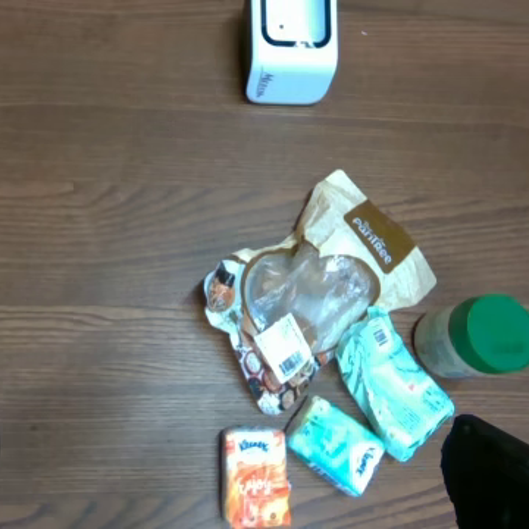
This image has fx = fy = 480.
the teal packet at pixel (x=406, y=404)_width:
6.8 centimeters
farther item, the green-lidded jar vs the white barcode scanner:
The white barcode scanner
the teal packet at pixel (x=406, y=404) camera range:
42.1 centimeters
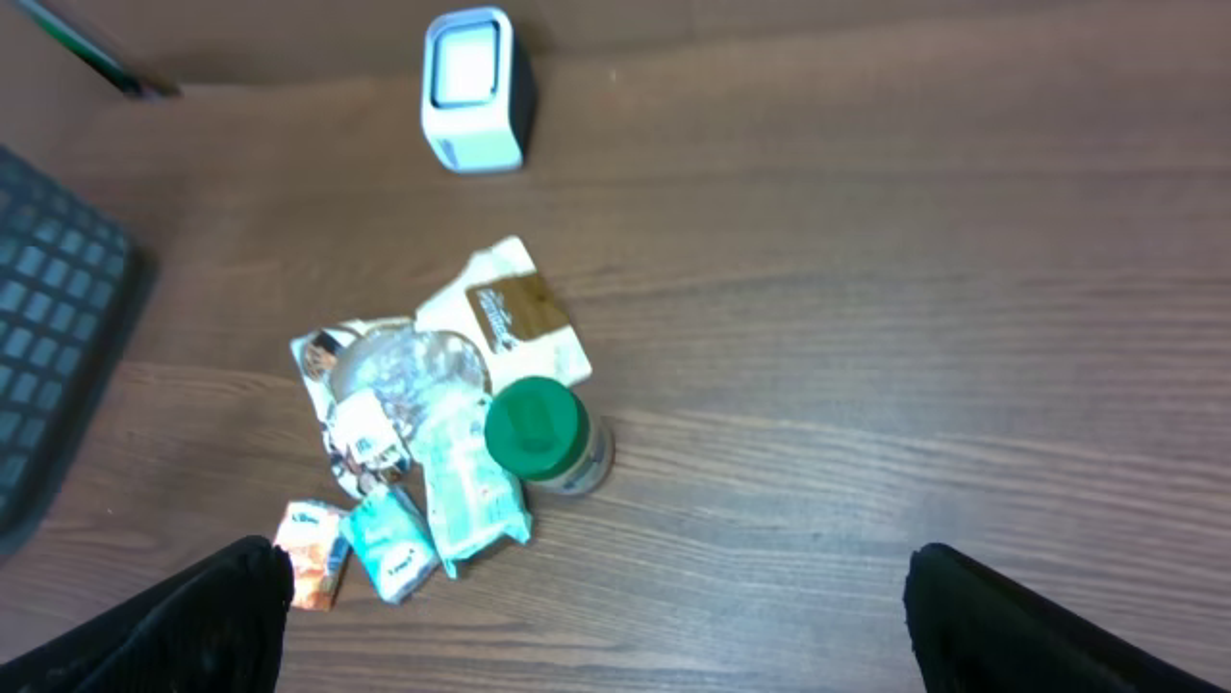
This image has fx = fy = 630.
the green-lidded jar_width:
6.2 centimeters
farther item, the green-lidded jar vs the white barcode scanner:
The white barcode scanner
